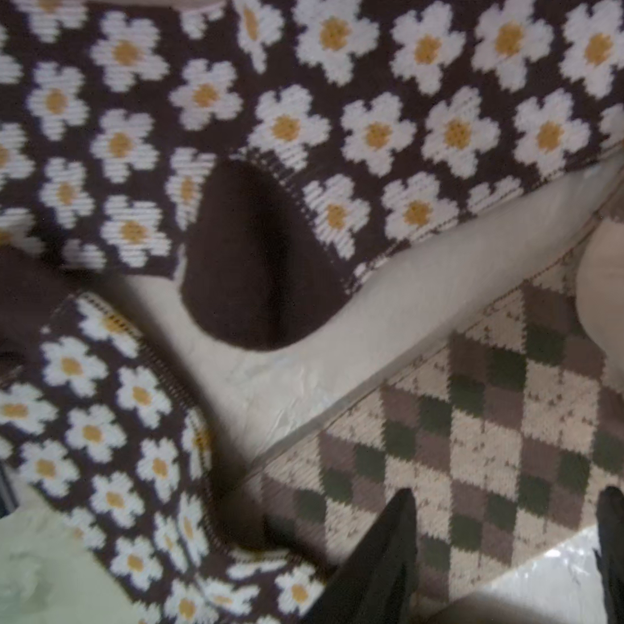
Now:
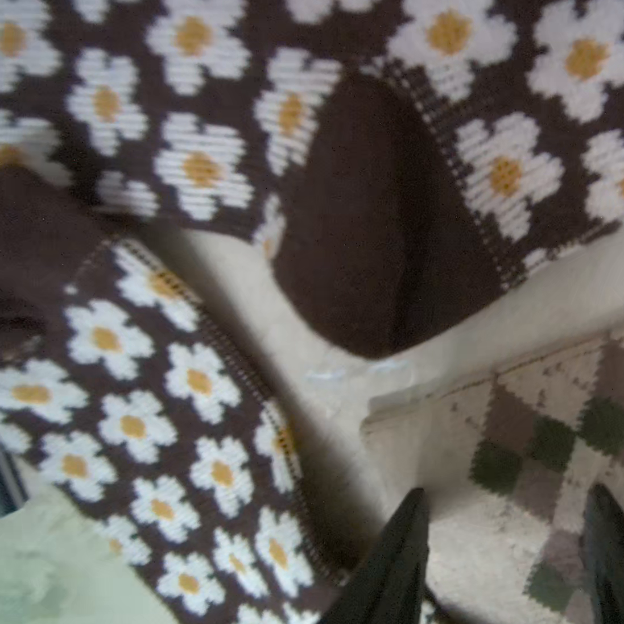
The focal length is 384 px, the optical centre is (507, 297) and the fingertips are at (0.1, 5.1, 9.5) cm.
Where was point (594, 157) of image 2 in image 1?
[388, 198]
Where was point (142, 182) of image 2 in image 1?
[93, 245]
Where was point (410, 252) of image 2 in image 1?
[274, 275]
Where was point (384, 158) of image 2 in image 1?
[250, 213]
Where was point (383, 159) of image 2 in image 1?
[249, 214]
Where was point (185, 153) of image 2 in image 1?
[121, 221]
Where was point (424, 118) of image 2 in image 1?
[280, 182]
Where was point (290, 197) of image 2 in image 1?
[189, 244]
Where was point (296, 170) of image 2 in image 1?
[192, 226]
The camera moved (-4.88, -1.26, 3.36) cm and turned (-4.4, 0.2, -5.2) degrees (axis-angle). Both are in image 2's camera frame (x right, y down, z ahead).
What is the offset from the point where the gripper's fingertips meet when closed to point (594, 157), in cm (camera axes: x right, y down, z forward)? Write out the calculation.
In image 1: (388, 198)
Lens distortion: small
Corrected for the turn = (388, 198) rotated by (4.4, -0.2, 5.2) degrees = (395, 155)
Disparity in x = 395 − 594 = -199 px
Pixels from centre = 395 − 507 = -112 px
Depth = (focal length × move right − pixels from centre × move ahead) / disparity = (384 × (-4.88) − (-112) × 3.36) / (-199) = (-1873.92 − (-376.32)) / (-199) = -1497.6 / (-199) = 7.5 cm
Right of the camera ≈ 1.7 cm
Down from the camera ≈ -2.5 cm
From the fingertips = (right, down, depth) − fingertips = (1.7, -2.5, 7.5) − (0.1, 5.1, 9.5) = (1.6, -7.6, -2.0) cm
Between the fingers? no
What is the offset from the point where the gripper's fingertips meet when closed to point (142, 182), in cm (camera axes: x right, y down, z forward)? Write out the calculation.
In image 1: (93, 245)
Lens distortion: small
Corrected for the turn = (93, 245) rotated by (4.4, -0.2, 5.2) degrees = (91, 176)
Disparity in x = 91 − 142 = -51 px
Pixels from centre = 91 − 507 = -416 px
Depth = (focal length × move right − pixels from centre × move ahead) / disparity = (384 × (-4.88) − (-416) × 3.36) / (-51) = (-1873.92 − (-1397.76)) / (-51) = -476.16 / (-51) = 9.3 cm
Right of the camera ≈ -8.9 cm
Down from the camera ≈ -2.6 cm
From the fingertips = (right, down, depth) − fingertips = (-8.9, -2.6, 9.3) − (0.1, 5.1, 9.5) = (-9.0, -7.7, -0.2) cm
Between the fingers? no
